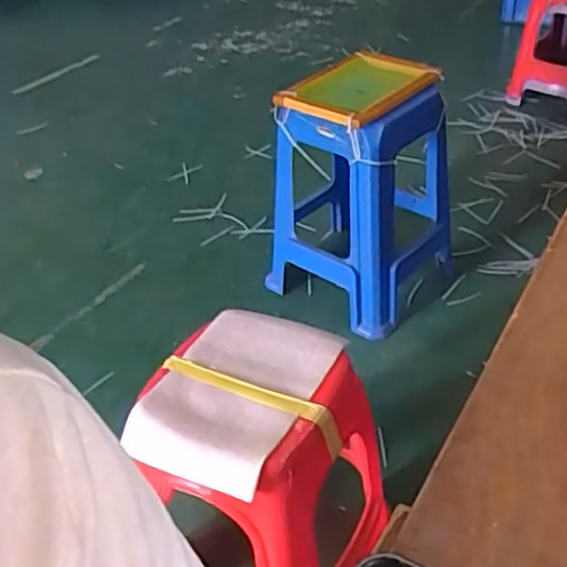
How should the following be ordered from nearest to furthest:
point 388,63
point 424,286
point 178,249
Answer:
point 388,63
point 424,286
point 178,249

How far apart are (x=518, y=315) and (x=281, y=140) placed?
1.230m

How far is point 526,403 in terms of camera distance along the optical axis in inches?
23.91

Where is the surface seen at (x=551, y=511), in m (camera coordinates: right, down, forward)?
(0.204, 0.174, 0.519)

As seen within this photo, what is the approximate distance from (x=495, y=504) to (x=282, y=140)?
1436 mm

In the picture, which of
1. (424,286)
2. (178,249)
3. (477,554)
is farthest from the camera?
(178,249)

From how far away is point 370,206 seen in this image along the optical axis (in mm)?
1743

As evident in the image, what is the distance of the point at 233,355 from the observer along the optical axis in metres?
1.130

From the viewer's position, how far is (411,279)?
2105 mm

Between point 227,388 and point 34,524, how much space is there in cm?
86.5

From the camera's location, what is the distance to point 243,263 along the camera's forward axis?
7.361 ft

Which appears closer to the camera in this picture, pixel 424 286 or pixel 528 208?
pixel 424 286

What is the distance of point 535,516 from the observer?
516mm

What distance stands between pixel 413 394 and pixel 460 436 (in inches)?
45.99

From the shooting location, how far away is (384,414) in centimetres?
169.1

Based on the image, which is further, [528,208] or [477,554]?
[528,208]

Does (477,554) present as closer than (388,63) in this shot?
Yes

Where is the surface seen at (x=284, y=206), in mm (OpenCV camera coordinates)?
(4, -216, 1945)

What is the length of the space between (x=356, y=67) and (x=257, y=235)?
0.680 metres

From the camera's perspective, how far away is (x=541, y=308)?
0.714 m

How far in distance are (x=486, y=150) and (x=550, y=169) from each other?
0.290 meters

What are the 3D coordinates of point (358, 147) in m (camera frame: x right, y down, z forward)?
(0.176, -0.317, 1.617)

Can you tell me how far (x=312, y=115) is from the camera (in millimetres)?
1653
